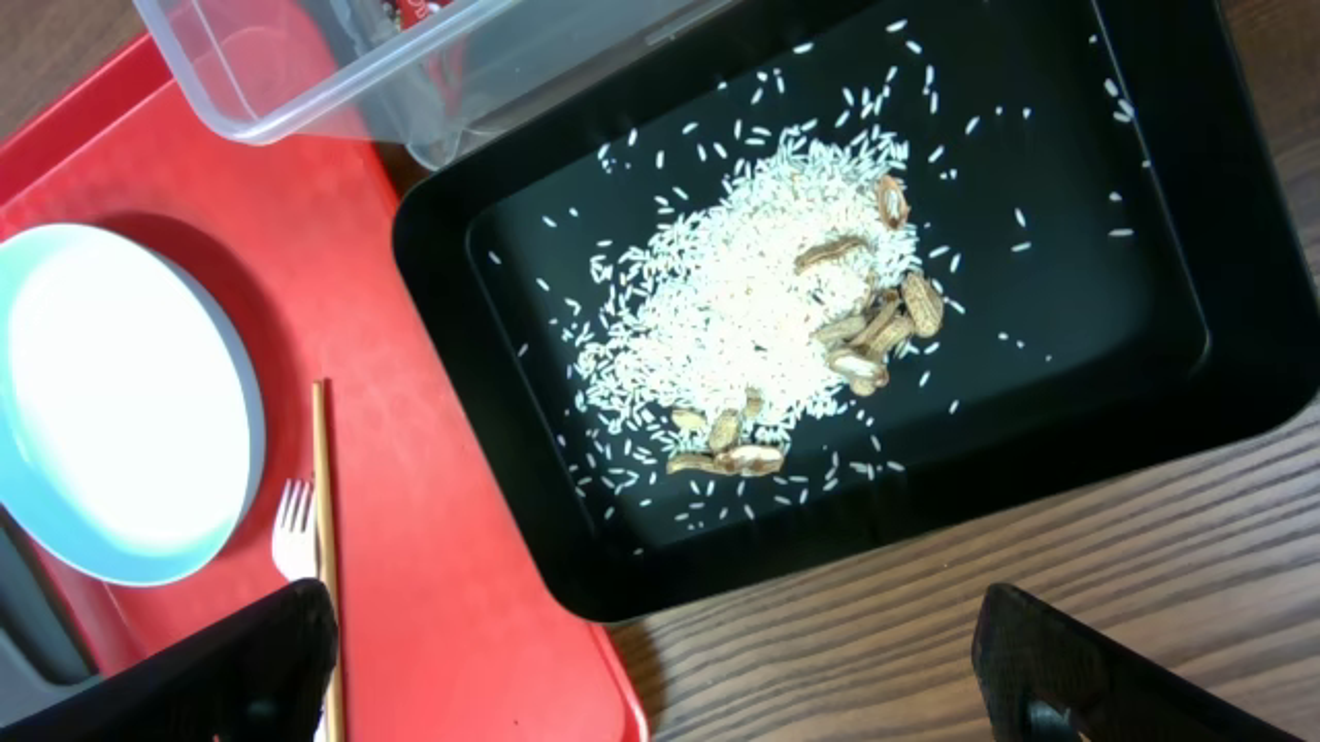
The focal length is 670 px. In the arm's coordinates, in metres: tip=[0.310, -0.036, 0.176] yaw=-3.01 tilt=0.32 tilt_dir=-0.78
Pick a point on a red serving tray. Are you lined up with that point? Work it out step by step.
Red serving tray: pixel (475, 662)
Going straight down, the gripper lands at: (747, 379)
Error right in the picture ~ -0.131 m
Error up in the picture ~ -0.150 m
Picture right, in the arm's axes = (cos(yaw), sin(yaw)) = (cos(-3.01), sin(-3.01)) = (-0.991, -0.131)
Picture up, in the arm's axes = (-sin(yaw), cos(yaw)) = (0.131, -0.991)
Move = error right * picture right + error up * picture up = -0.131 * (-0.991, -0.131) + (-0.150) * (0.131, -0.991) = (0.110, 0.166) m
Target = tip + move = (0.310, -0.036) + (0.110, 0.166) = (0.420, 0.130) m
Distance to move = sqrt(0.110**2 + 0.166**2) = 0.199 m
Lined up (within 0.02 m)? 0.199 >= 0.02, so no
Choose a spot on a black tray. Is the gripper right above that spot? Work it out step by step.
Black tray: pixel (1162, 320)
Going straight down, the gripper lands at: (747, 379)
Error right in the picture ~ 0.146 m
Error up in the picture ~ 0.027 m
Picture right, in the arm's axes = (cos(yaw), sin(yaw)) = (cos(-3.01), sin(-3.01)) = (-0.991, -0.131)
Picture up, in the arm's axes = (-sin(yaw), cos(yaw)) = (0.131, -0.991)
Move = error right * picture right + error up * picture up = 0.146 * (-0.991, -0.131) + 0.027 * (0.131, -0.991) = (-0.141, -0.046) m
Target = tip + move = (0.310, -0.036) + (-0.141, -0.046) = (0.169, -0.082) m
Distance to move = sqrt((-0.141)**2 + (-0.046)**2) = 0.148 m
Lined up (within 0.02 m)? 0.148 >= 0.02, so no
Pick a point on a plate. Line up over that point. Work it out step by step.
Plate: pixel (130, 394)
Going straight down, the gripper lands at: (747, 379)
Error right in the picture ~ -0.316 m
Error up in the picture ~ -0.022 m
Picture right, in the arm's axes = (cos(yaw), sin(yaw)) = (cos(-3.01), sin(-3.01)) = (-0.991, -0.131)
Picture up, in the arm's axes = (-sin(yaw), cos(yaw)) = (0.131, -0.991)
Move = error right * picture right + error up * picture up = -0.316 * (-0.991, -0.131) + (-0.022) * (0.131, -0.991) = (0.310, 0.063) m
Target = tip + move = (0.310, -0.036) + (0.310, 0.063) = (0.620, 0.027) m
Distance to move = sqrt(0.310**2 + 0.063**2) = 0.316 m
Lined up before moving (within 0.02 m)? 0.316 >= 0.02, so no
